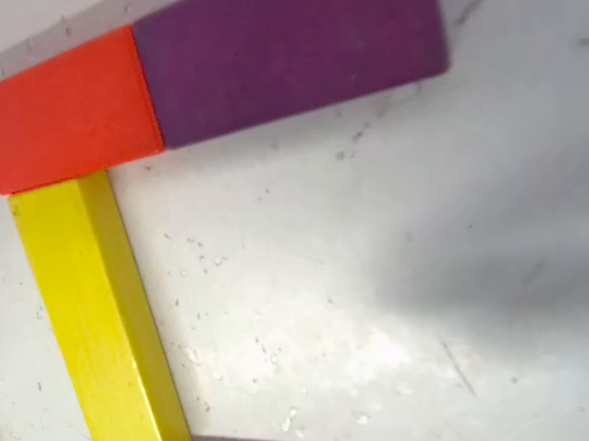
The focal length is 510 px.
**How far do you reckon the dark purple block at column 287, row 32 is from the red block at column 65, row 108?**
Estimated: 5.9 cm.

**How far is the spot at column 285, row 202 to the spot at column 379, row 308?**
roughly 3.2 cm

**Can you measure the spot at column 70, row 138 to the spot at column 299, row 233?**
Roughly 6.2 cm in a straight line.

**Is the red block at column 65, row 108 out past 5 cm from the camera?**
Yes.

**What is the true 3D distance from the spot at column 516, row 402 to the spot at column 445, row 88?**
roughly 6.8 cm

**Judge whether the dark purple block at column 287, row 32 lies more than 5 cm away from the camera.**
Yes.

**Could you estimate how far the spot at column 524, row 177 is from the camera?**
Maybe 11.6 cm.

